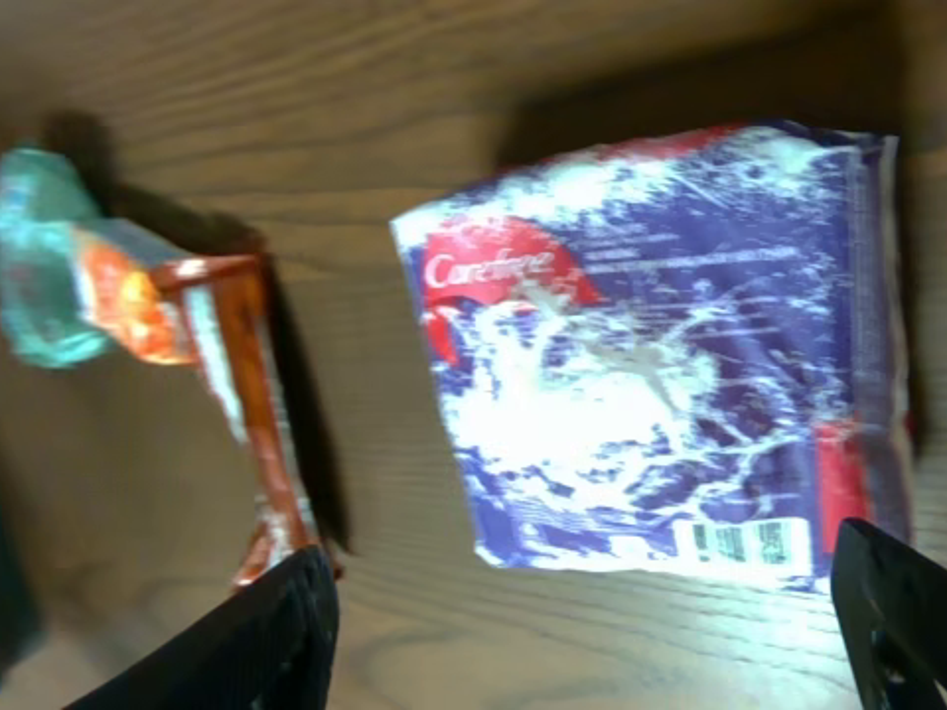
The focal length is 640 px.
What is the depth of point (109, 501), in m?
0.42
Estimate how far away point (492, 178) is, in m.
0.17
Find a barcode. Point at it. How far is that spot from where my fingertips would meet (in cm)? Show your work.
Where the fingertips would meet: pixel (563, 587), depth ≈ 9.5 cm
Barcode: pixel (770, 543), depth ≈ 15.9 cm
Ahead = object depth − fingertip depth = 15.9 − 9.5 = 6.4 cm
Right of the fingertips ≈ 5.1 cm
Down from the fingertips ≈ 1.3 cm
Straight-line distance = √(ahead² + right² + down²) = √(6.4² + 5.1² + 1.3²) = 8.3 cm
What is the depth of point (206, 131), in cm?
27.8
